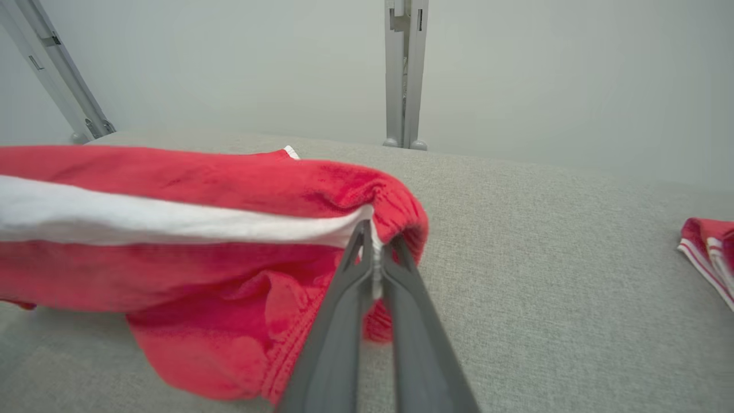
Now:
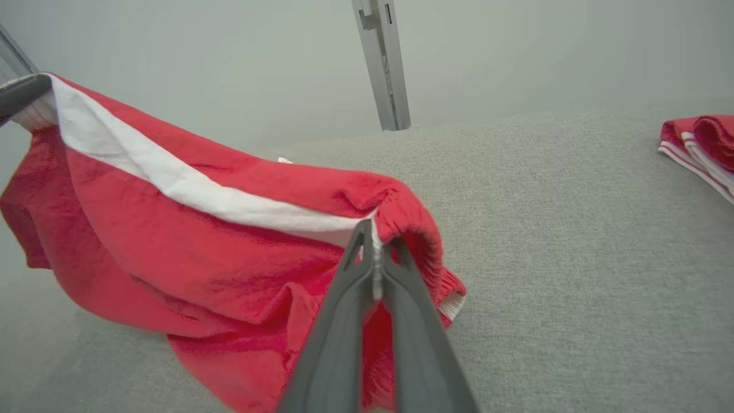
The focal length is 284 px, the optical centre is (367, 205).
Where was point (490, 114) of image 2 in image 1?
[499, 145]
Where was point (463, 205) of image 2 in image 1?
[461, 266]
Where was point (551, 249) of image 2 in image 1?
[550, 349]
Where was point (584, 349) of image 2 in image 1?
out of view
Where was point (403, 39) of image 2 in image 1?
[429, 48]
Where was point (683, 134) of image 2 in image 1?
[710, 239]
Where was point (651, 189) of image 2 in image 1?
[665, 295]
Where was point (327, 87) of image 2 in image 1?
[338, 78]
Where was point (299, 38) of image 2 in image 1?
[318, 19]
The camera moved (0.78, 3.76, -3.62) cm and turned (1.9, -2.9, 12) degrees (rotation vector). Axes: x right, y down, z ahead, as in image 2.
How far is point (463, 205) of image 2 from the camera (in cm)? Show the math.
Same point in image 1: (461, 266)
Lens distortion: small
With the camera's turn undone = (461, 266) rotated by (-1.9, 2.9, -12) degrees = (490, 254)
Shift in y = 254 - 205 = 49 px
Pixels from centre = 254 - 205 = 49 px
Depth = (focal length * move down - pixels from centre * move ahead) / shift = (284 * 3.76 - 49 * (-3.62)) / 49 = (1067.84 - (-177.38)) / 49 = 1245.22 / 49 = 25.4 cm
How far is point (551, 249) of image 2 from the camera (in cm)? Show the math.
Same point in image 1: (550, 349)
Lens distortion: small
With the camera's turn undone = (550, 349) rotated by (-1.9, 2.9, -12) degrees = (603, 321)
Shift in y = 321 - 249 = 72 px
Pixels from centre = 321 - 205 = 116 px
Depth = (focal length * move down - pixels from centre * move ahead) / shift = (284 * 3.76 - 116 * (-3.62)) / 72 = (1067.84 - (-419.92)) / 72 = 1487.76 / 72 = 20.7 cm
